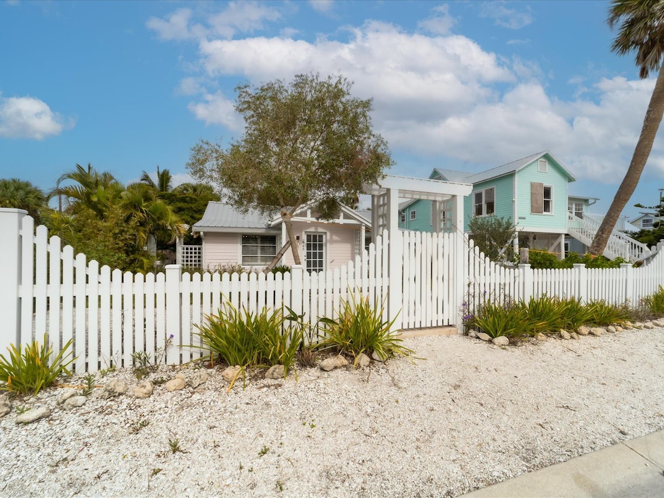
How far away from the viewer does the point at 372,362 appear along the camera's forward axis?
4352 mm

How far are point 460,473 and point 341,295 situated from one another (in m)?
2.79

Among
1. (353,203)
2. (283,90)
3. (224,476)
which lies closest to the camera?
(224,476)

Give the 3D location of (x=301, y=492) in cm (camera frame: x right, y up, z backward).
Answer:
(-19, -157, -232)

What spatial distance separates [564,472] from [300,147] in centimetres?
737

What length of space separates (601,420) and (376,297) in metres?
2.80

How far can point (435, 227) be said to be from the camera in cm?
666

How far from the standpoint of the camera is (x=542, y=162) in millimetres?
18391

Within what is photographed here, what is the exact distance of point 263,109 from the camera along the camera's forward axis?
8497 mm

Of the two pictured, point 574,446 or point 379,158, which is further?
point 379,158

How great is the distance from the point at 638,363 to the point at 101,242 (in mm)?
12246

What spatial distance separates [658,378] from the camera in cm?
439

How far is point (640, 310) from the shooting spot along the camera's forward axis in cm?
755

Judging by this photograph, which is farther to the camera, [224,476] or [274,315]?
[274,315]

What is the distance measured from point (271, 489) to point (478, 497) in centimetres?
135

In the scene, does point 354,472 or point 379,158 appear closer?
point 354,472

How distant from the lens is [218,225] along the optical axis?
1552 cm

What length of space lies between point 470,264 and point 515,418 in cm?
316

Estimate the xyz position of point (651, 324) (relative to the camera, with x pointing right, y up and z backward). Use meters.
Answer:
(6.29, -1.47, -6.92)

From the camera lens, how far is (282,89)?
846 centimetres

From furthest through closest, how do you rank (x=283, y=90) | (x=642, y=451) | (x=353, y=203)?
(x=353, y=203) > (x=283, y=90) > (x=642, y=451)

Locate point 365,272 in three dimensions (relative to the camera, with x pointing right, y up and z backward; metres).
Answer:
(0.49, -0.34, -5.20)

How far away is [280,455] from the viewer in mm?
2672
